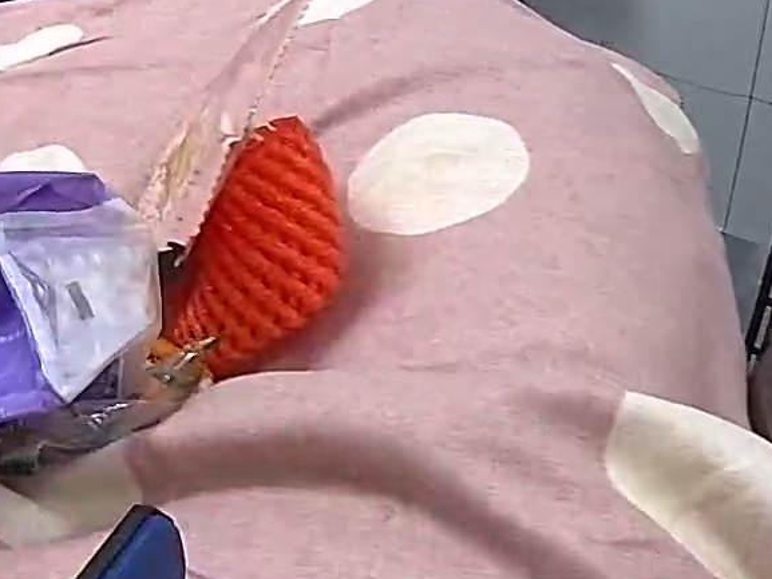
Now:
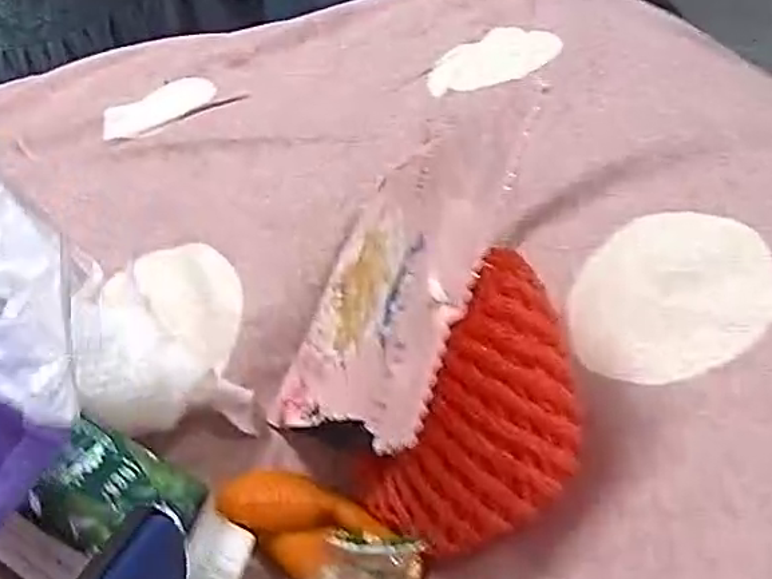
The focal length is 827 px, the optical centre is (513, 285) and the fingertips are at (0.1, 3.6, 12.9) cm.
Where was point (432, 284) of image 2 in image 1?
[225, 128]
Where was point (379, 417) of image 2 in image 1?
[176, 228]
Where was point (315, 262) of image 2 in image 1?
[149, 157]
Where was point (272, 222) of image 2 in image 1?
[117, 129]
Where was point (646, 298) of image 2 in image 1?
[412, 174]
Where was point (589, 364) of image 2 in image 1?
[359, 221]
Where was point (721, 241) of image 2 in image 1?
[482, 134]
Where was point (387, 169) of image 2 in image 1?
[212, 78]
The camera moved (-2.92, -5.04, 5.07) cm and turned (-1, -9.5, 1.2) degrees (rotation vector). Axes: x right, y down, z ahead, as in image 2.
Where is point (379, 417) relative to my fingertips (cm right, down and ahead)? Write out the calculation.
In image 1: (176, 228)
Lens distortion: significant, but it mostly cancels in the depth
With the camera's turn undone = (176, 228) rotated by (1, 9.5, -1.2) degrees = (326, 222)
Shift in y = 222 - 417 = -195 px
Pixels from centre = 222 - 285 = -63 px
Depth = (focal length * move down - pixels from centre * move ahead) / shift = (827 * (-5.04) - (-63) * 5.07) / (-195) = (-4168.08 - (-319.41)) / (-195) = -3848.67 / (-195) = 19.7 cm
Right of the camera = (x - centre x) * depth / focal length = (379 - 513) * 19.7 / 827 = -3.2 cm
Down from the camera = (y - centre y) * depth / focal length = (417 - 285) * 19.7 / 827 = 3.1 cm
From the fingertips = (right, down, depth) - fingertips = (-3.2, 3.1, 19.7) - (0.1, 3.6, 12.9) = (-3.3, -0.5, 6.8) cm
Would closing now pinch that exact spot? no
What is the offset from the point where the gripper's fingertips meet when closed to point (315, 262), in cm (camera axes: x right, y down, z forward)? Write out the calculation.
In image 1: (149, 157)
Lens distortion: too large to triangulate
Estimated depth: about 30.6 cm
Right of the camera: about -7.5 cm
Down from the camera: about -0.9 cm
From the fingertips = (right, down, depth) - fingertips = (-7.5, -0.9, 30.6) - (0.1, 3.6, 12.9) = (-7.6, -4.5, 17.7) cm
Would closing now pinch that exact spot? no
